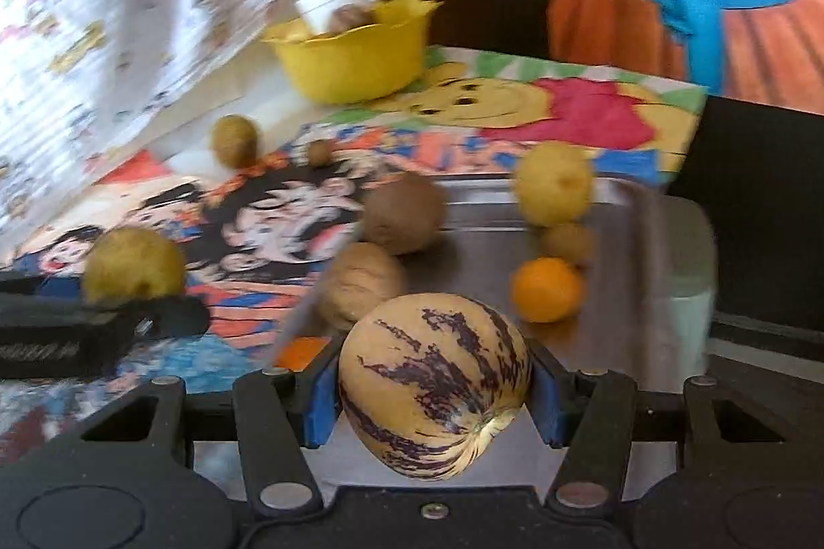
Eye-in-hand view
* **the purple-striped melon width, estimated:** 40 mm
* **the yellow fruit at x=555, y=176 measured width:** 50 mm
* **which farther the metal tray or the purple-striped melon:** the metal tray
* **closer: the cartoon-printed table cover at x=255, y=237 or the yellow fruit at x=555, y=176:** the yellow fruit
